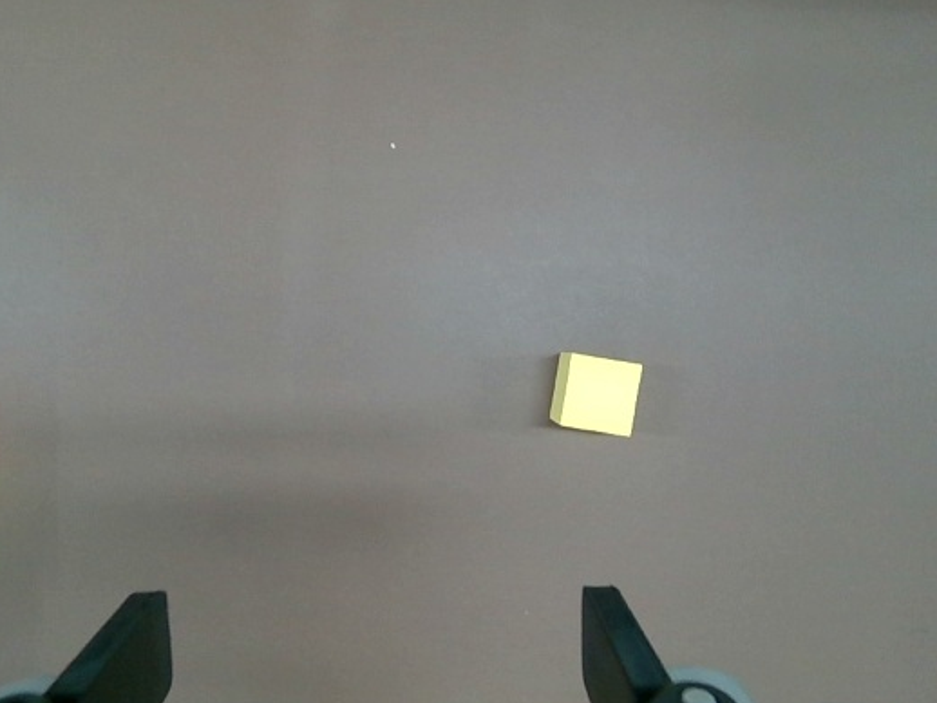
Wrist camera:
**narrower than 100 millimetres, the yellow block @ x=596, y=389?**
Yes.

